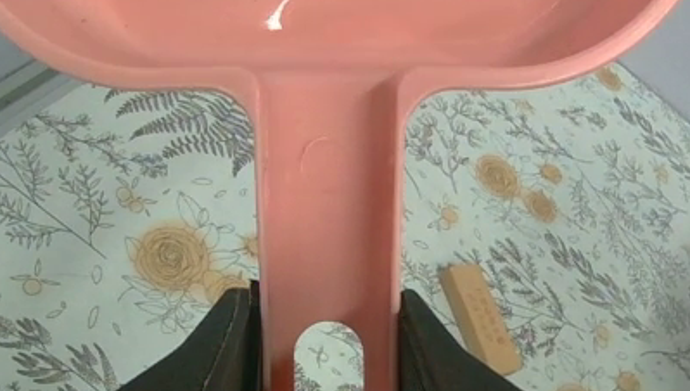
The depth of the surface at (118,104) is 466 mm.
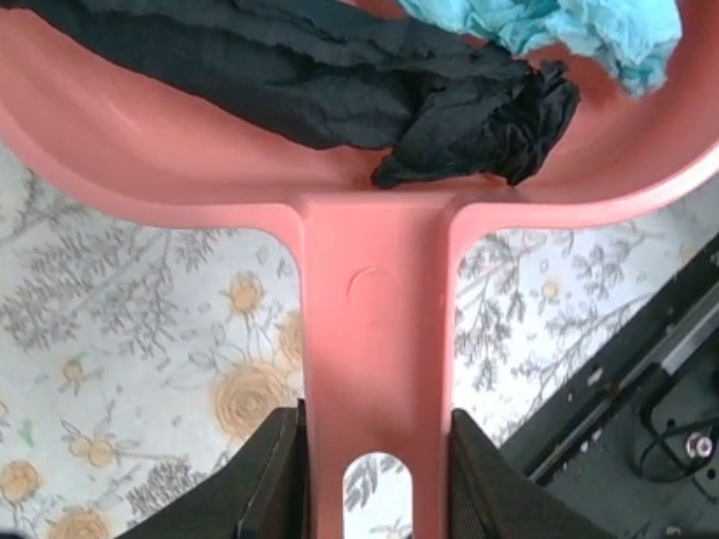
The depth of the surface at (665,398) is 420 mm.
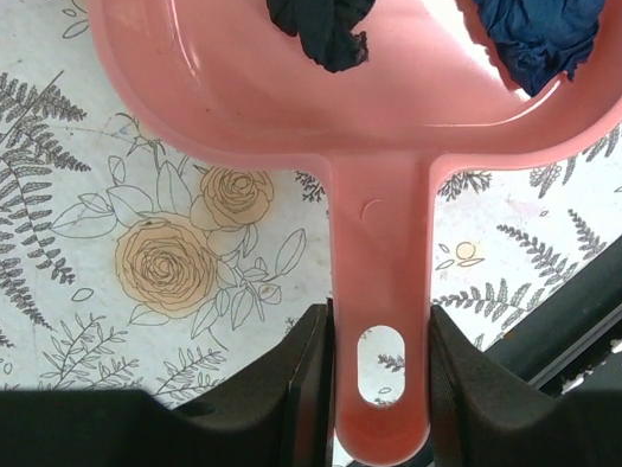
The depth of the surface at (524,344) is 201 mm.
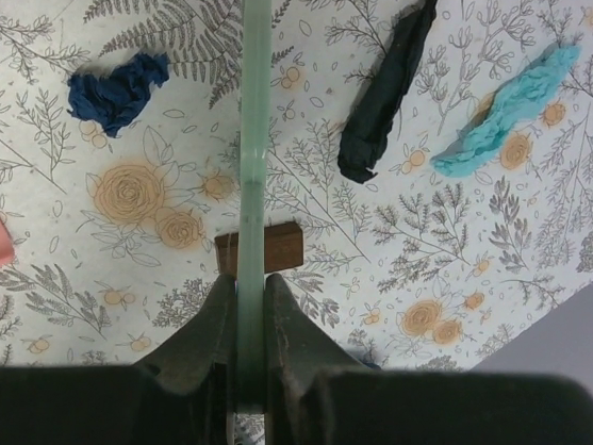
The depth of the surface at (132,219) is 286 mm.
